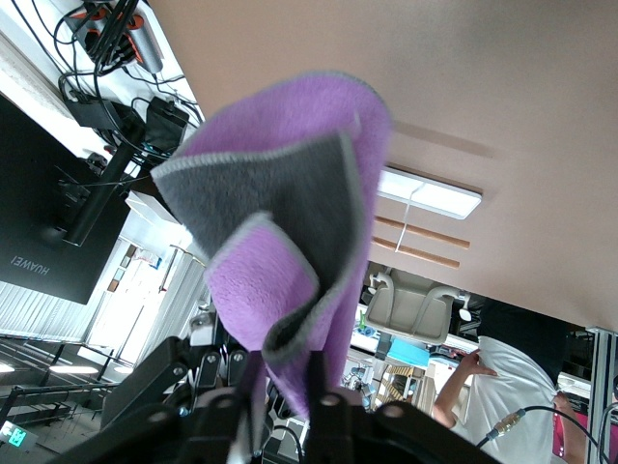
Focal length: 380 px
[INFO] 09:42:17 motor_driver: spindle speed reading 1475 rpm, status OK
which of the towel at <290, 193> and the point at <430, 197> does the camera see from farther away
The point at <430, 197>.

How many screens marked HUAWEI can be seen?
There is one screen marked HUAWEI.

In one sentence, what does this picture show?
A black robotic gripper holds a folded purple and grey cloth in an indoor room that appears upside down.

how far behind the spot at <420, 43>, depth-wise, is the spot at <157, 144>, in centimeters?
Approximately 47.3 centimeters.

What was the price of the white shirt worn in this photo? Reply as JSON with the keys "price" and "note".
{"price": null, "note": "The photo does not show what the shirt cost, so I can't tell."}

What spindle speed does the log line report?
The log line reports a spindle speed of 1475 rpm.

Which of the spot at <170, 44> and the spot at <473, 62> is at the greater distance from the camera?
The spot at <170, 44>.

